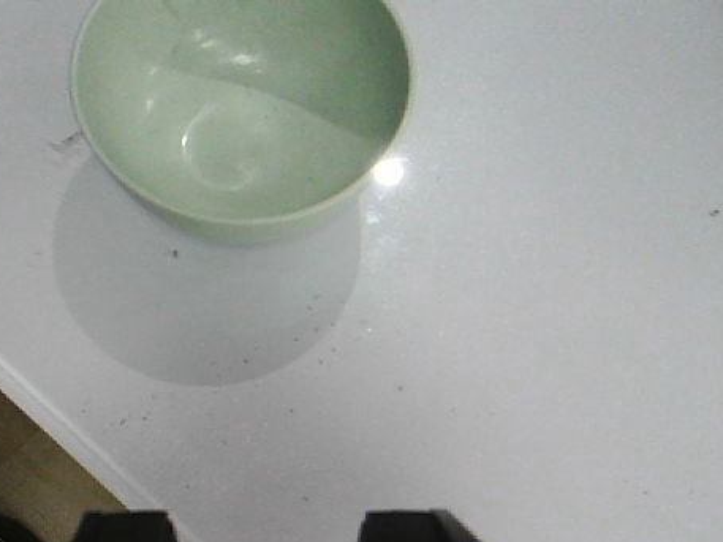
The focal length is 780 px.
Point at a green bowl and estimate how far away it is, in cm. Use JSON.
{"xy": [242, 114], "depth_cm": 35.3}
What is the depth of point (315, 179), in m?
0.35
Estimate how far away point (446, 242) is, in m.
0.35
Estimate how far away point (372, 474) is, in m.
0.32
